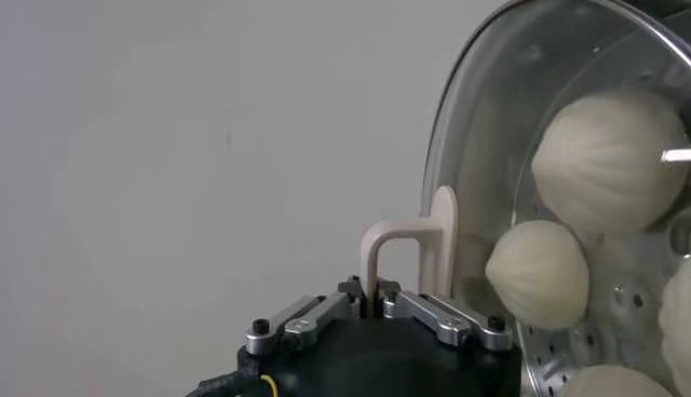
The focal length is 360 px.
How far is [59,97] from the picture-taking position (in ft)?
1.579

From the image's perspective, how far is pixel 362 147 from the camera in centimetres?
48.4

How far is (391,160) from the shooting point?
19.15 inches

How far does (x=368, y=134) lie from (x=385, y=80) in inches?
3.00

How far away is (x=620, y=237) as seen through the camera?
0.203 meters

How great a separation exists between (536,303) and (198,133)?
0.443 meters

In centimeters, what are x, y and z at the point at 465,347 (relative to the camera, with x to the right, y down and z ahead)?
(5.1, 6.4, 15.5)

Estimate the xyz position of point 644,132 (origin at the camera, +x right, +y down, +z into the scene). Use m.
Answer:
(0.139, -0.033, 0.165)

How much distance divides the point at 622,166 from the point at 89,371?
0.658m

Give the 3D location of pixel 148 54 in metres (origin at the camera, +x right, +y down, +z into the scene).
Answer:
(-0.272, -0.199, 0.476)

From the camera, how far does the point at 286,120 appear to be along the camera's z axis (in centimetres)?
48.1

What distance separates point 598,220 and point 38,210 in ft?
2.113

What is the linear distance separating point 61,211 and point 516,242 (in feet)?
1.886

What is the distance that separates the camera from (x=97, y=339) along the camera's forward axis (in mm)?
500

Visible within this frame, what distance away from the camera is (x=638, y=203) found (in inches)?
6.71

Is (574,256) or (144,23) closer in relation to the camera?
(574,256)

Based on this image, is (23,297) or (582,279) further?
(23,297)

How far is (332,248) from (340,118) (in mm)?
179

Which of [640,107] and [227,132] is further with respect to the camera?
[227,132]

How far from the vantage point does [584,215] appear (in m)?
0.190

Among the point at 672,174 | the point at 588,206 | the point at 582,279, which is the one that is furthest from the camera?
the point at 582,279

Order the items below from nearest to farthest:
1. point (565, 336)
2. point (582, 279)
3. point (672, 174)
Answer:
point (672, 174) < point (582, 279) < point (565, 336)

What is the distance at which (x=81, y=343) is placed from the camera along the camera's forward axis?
19.72 inches
